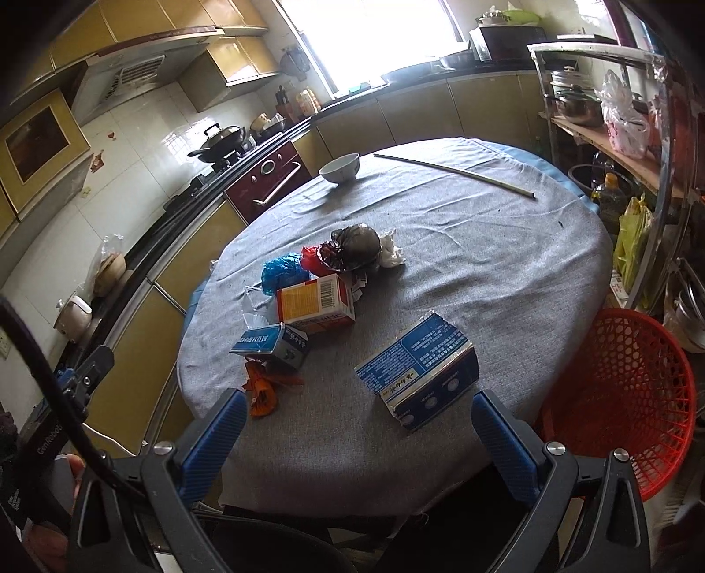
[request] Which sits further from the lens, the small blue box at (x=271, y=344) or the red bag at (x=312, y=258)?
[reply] The red bag.
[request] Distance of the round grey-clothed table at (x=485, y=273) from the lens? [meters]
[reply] Approximately 0.294 m.
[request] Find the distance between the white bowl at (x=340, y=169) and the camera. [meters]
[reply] Approximately 0.615 m.
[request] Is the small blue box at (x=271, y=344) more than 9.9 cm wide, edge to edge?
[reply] Nope.
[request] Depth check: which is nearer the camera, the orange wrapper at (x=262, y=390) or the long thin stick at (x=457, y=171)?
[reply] The orange wrapper.
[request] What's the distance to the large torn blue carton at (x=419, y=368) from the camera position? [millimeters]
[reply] Approximately 213 mm.
